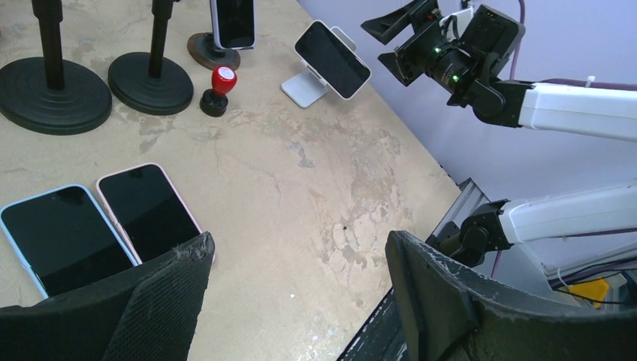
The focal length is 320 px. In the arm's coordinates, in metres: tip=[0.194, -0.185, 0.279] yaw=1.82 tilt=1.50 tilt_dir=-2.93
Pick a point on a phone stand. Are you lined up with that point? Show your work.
Phone stand: pixel (56, 99)
Where the gripper would land if lowered straight down: (190, 345)
Gap right in the image ≈ -0.217 m
Gap up in the image ≈ 0.236 m
Image right, in the arm's axes = (cos(yaw), sin(yaw)) = (cos(1.82), sin(1.82)) = (-0.247, 0.969)
Image up, in the arm's axes = (-sin(yaw), cos(yaw)) = (-0.969, -0.247)
Move = gap right · image right + gap up · image up = -0.217 · (-0.247, 0.969) + 0.236 · (-0.969, -0.247) = (-0.175, -0.269) m
Target = tip + move = (0.194, -0.185) + (-0.175, -0.269) = (0.019, -0.454) m
Distance to move = √((-0.175)² + (-0.269)²) = 0.321 m
Lined up (within 0.02 m)? 0.321 ≥ 0.02, so no
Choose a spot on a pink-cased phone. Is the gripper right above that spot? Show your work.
Pink-cased phone: pixel (102, 198)
Where the gripper would land if lowered straight down: (190, 345)
Gap right in the image ≈ -0.130 m
Gap up in the image ≈ 0.131 m
Image right, in the arm's axes = (cos(yaw), sin(yaw)) = (cos(1.82), sin(1.82)) = (-0.247, 0.969)
Image up, in the arm's axes = (-sin(yaw), cos(yaw)) = (-0.969, -0.247)
Move = gap right · image right + gap up · image up = -0.130 · (-0.247, 0.969) + 0.131 · (-0.969, -0.247) = (-0.095, -0.158) m
Target = tip + move = (0.194, -0.185) + (-0.095, -0.158) = (0.099, -0.343) m
Distance to move = √((-0.095)² + (-0.158)²) = 0.184 m
Lined up (within 0.02 m)? 0.184 ≥ 0.02, so no
